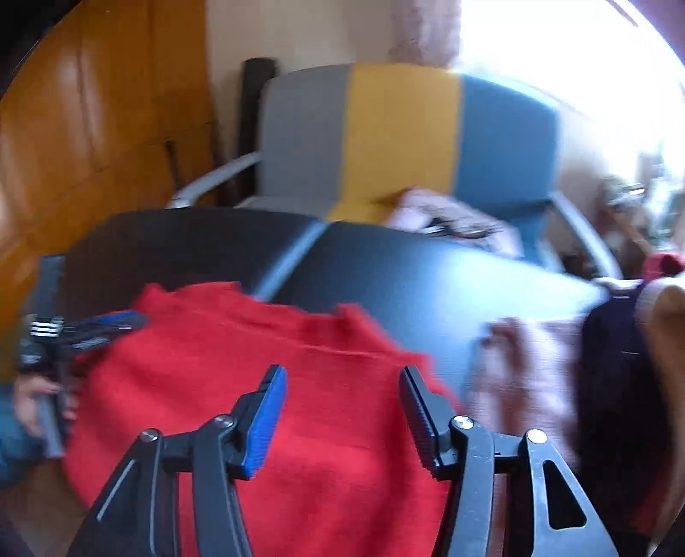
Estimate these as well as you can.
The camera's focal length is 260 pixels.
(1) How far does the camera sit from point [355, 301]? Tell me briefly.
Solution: Roughly 0.305 meters from the viewpoint.
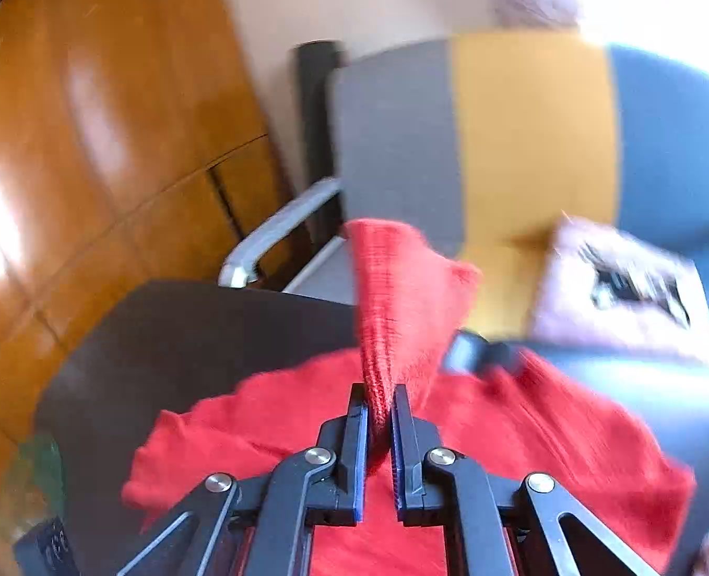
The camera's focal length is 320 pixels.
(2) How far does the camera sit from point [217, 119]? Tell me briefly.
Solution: Roughly 0.999 meters from the viewpoint.
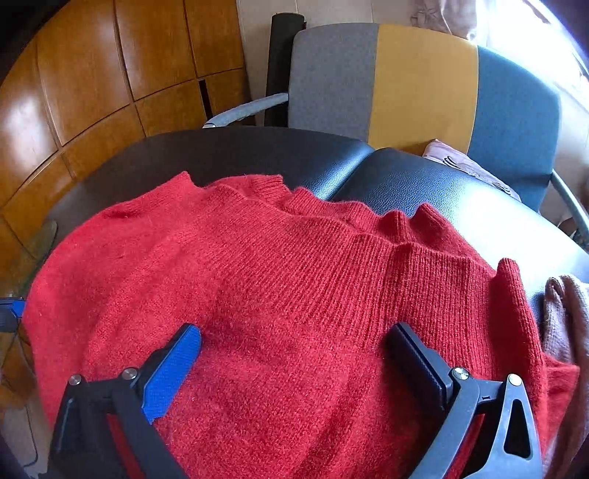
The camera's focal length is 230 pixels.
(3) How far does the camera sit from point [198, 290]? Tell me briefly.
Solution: Roughly 0.138 meters from the viewpoint.
